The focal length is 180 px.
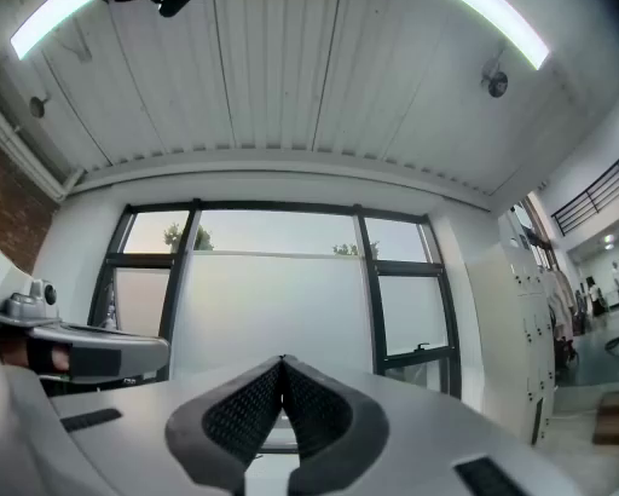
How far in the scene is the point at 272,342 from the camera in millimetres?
1268

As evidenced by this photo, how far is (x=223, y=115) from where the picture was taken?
1246mm

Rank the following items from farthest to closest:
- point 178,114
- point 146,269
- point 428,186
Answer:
1. point 428,186
2. point 146,269
3. point 178,114

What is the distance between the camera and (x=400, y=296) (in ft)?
5.24

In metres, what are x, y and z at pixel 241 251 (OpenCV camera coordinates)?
(-0.611, 0.022, 1.568)

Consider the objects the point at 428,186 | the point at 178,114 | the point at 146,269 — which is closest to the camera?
the point at 178,114

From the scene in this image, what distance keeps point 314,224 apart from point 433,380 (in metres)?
1.86

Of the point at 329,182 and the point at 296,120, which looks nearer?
the point at 296,120

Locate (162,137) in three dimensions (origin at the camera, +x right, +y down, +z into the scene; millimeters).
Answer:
(-1316, -1072, 1251)

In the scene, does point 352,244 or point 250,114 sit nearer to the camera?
point 250,114

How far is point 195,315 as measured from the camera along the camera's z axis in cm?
122.4

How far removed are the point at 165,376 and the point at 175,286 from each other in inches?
28.24

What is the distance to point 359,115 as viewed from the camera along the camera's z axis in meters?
1.38

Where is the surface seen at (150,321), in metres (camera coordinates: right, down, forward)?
(-1.510, 0.689, 1.281)

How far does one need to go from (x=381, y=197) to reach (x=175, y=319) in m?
2.25

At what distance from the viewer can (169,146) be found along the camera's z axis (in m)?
1.36

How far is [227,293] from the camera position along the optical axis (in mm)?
1368

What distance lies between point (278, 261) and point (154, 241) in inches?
52.13

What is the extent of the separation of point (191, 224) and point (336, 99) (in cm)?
164.6

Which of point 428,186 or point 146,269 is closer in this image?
point 146,269

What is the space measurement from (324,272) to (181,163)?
165.8cm

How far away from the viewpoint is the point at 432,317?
1554 millimetres

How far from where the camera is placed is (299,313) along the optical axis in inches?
55.41
